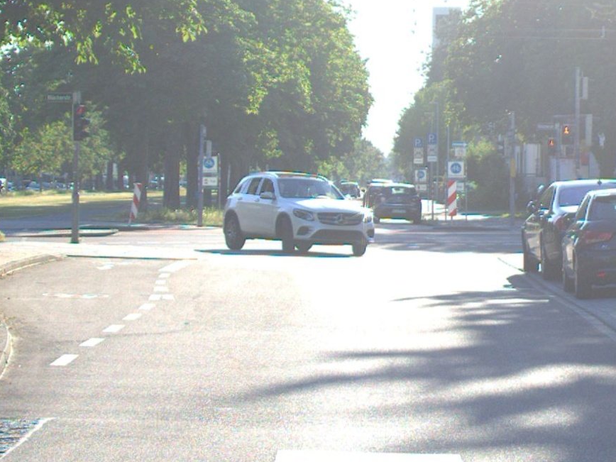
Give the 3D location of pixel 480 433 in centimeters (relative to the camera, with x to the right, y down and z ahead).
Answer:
(108, 126, 1523)

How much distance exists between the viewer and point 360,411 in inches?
650

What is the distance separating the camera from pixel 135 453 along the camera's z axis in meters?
13.6

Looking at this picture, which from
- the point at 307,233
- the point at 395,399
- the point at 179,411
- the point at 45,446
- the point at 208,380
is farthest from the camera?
the point at 307,233

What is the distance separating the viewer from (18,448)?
45.4ft

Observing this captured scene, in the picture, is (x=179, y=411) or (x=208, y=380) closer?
(x=179, y=411)

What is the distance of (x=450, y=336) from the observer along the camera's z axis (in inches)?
944

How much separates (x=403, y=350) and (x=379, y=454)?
25.8 feet

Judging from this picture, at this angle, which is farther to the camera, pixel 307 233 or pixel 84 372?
pixel 307 233

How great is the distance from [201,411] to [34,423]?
1.41m

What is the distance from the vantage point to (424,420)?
16.0m

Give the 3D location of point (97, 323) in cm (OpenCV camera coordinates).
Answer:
(-213, 93, 2478)

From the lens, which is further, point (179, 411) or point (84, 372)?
point (84, 372)

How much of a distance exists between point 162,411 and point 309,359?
454cm

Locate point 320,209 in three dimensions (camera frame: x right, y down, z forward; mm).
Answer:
(260, -435, 49917)

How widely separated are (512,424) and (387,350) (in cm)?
604

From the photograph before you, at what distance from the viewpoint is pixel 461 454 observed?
13.9 meters

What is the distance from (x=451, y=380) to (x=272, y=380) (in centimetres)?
141

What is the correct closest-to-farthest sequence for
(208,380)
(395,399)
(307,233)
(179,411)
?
(179,411)
(395,399)
(208,380)
(307,233)

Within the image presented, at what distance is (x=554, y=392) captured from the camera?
18.2 m

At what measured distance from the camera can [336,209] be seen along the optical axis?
49752 millimetres

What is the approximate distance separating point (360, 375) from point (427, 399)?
182 centimetres

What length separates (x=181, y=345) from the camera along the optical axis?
21.9 metres
